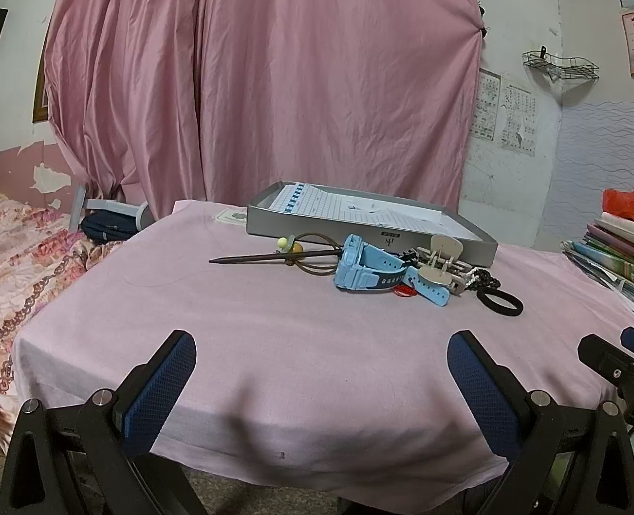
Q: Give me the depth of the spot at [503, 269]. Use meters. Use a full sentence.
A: Looking through the camera, the spot at [503, 269] is about 0.373 m away.
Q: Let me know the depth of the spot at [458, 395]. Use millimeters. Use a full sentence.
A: From where the picture was taken, the spot at [458, 395] is about 160 mm away.
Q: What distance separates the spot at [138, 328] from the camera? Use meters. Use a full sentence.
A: The spot at [138, 328] appears at a camera distance of 0.179 m.
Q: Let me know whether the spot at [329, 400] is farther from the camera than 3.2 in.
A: Yes
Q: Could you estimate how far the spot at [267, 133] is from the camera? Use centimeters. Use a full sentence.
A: The range from the camera to the spot at [267, 133] is 93.7 cm.
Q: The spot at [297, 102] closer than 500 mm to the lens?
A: No
